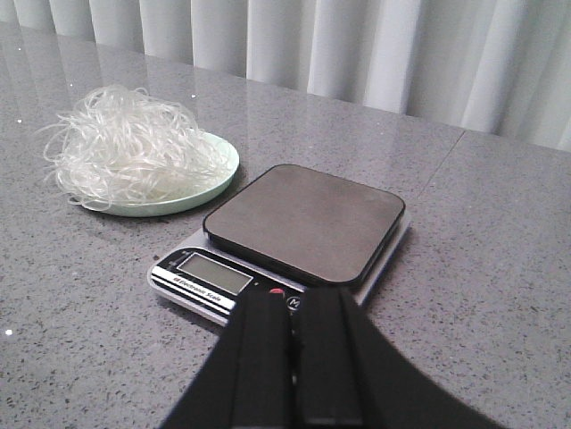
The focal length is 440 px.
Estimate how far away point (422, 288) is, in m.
0.36
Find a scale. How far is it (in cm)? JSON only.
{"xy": [302, 228], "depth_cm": 35.8}
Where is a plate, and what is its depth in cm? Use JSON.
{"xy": [171, 206], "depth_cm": 41.0}
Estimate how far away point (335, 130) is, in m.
0.63
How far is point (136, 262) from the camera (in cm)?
36.6
